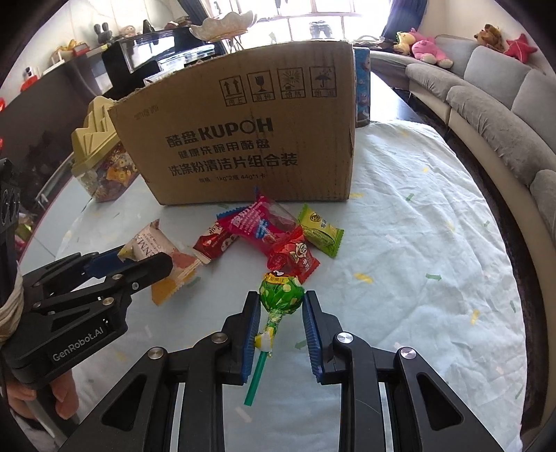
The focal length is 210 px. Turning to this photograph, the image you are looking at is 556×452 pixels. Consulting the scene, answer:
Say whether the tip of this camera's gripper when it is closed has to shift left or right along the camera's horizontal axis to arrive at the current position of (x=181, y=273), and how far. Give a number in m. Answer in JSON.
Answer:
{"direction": "left", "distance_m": 0.073}

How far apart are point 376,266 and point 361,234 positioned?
3.3 cm

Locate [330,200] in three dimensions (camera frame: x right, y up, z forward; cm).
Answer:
(4.9, 3.8, 20.5)

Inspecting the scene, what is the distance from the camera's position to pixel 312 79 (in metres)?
0.111

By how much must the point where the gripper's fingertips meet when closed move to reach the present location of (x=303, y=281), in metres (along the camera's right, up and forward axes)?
(0.016, 0.004, 0.032)

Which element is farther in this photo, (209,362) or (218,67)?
(218,67)

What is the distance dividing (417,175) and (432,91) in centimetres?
124.5

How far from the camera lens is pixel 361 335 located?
0.427ft

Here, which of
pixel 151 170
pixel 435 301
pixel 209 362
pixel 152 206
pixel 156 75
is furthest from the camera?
pixel 156 75

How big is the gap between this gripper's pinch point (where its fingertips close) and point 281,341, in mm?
36

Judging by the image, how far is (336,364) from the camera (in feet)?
0.214

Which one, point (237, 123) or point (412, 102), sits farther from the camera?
point (412, 102)

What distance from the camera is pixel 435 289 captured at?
136mm

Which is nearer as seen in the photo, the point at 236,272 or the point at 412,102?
the point at 236,272

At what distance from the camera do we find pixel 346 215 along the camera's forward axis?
195mm

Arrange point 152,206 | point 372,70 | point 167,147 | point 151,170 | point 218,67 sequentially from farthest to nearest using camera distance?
point 372,70, point 152,206, point 151,170, point 167,147, point 218,67

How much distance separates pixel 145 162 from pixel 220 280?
0.152 m

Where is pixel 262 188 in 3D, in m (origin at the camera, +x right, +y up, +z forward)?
(-0.018, 0.049, 0.203)

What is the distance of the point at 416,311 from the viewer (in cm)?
13.1

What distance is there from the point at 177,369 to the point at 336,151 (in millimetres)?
172

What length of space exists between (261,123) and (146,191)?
0.807ft

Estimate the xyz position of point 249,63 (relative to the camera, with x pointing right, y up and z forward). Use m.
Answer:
(-0.021, 0.116, 0.106)

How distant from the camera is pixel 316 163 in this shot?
0.171m

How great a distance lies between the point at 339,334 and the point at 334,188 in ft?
0.471

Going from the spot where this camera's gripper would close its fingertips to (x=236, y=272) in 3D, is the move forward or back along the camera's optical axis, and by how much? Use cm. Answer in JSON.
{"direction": "forward", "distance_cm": 4.9}

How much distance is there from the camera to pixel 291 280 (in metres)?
0.113

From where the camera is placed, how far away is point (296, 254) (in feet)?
0.476
